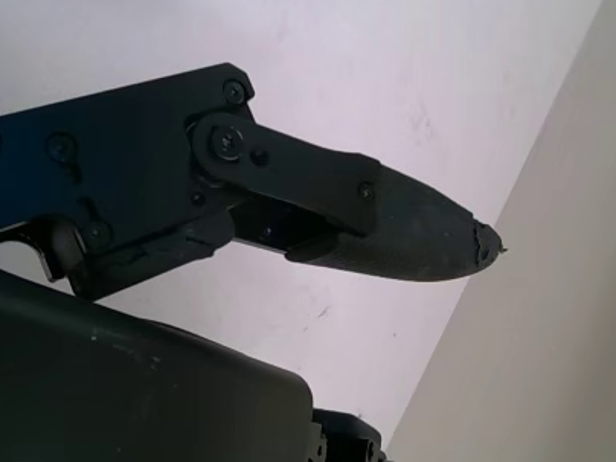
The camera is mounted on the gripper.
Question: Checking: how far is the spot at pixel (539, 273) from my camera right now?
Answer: Somewhere near 58.0 centimetres.

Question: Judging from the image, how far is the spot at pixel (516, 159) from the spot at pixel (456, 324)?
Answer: Around 16.9 centimetres.

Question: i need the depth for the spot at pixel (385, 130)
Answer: It's roughly 39.0 centimetres from the lens.

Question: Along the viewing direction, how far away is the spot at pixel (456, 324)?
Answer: Roughly 58.4 centimetres.

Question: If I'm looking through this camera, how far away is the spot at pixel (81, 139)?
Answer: I'd say 7.3 centimetres.

